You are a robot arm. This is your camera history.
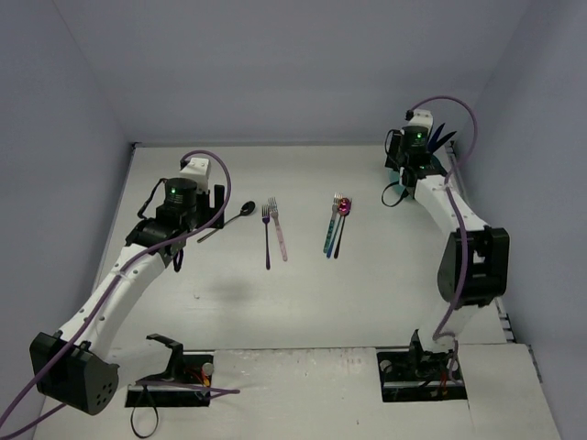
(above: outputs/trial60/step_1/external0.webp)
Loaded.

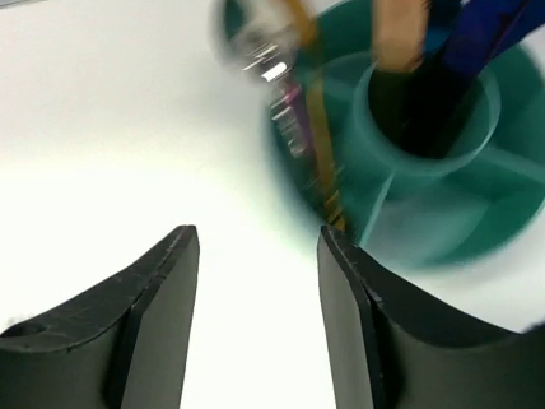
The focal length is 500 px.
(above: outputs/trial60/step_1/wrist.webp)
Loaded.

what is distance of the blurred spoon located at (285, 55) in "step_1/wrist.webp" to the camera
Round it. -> 22cm
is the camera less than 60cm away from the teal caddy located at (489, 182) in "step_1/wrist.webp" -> Yes
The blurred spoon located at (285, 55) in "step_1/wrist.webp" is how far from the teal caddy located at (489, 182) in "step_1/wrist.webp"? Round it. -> 14cm
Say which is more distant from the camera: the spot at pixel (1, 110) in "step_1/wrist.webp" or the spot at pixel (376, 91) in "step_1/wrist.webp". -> The spot at pixel (1, 110) in "step_1/wrist.webp"
